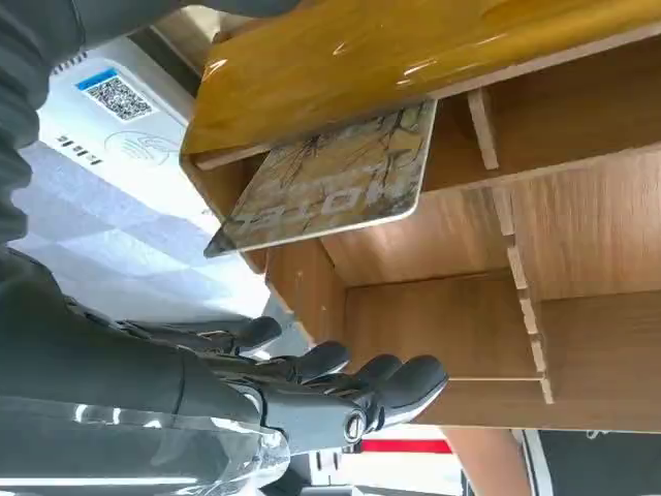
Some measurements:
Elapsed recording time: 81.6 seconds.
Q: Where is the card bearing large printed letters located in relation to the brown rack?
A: The card is partly inside one of the compartments of the brown rack.
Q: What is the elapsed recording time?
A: The elapsed recording time is 81.6 seconds.
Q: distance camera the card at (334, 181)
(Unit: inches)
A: 4.4 inches
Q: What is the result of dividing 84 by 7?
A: The result of dividing 84 by 7 is 12.
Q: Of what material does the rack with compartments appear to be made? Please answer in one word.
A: Wood
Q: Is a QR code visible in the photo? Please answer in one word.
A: Yes
